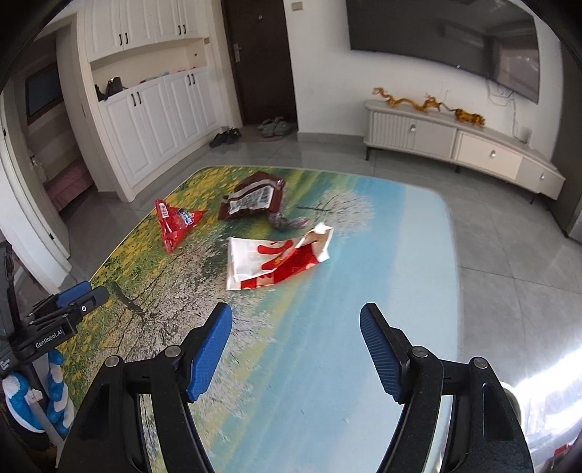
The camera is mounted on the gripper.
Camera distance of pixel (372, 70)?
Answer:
112.6 cm
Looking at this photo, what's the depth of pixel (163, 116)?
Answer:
151.1 cm
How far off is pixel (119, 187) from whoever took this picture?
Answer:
137.7 cm
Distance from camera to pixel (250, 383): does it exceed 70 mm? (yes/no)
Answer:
yes
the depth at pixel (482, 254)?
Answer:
76.8 cm
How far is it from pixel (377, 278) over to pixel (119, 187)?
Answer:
199.7 cm
